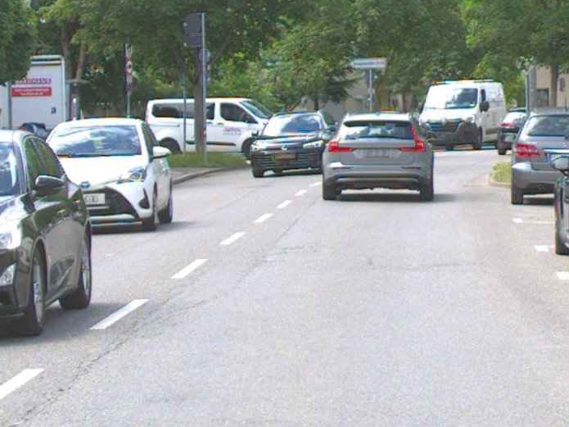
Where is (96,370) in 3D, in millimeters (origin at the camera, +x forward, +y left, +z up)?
(15909, 1066, -883)

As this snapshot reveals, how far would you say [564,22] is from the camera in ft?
186

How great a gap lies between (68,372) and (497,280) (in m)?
9.38

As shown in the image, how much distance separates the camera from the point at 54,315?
1927 cm

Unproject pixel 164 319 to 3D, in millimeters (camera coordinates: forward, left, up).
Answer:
(19737, 846, -735)

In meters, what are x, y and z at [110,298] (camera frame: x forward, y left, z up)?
(21.90, 1.36, -0.66)

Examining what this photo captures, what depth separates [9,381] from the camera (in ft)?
50.5

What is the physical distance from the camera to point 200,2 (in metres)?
78.3

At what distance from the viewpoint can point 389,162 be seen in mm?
45791

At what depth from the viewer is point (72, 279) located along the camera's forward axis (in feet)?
64.8

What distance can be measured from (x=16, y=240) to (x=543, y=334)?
3.58 metres

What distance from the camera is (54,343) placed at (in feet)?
58.3

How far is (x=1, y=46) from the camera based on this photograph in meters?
45.2

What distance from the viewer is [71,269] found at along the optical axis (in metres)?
19.8
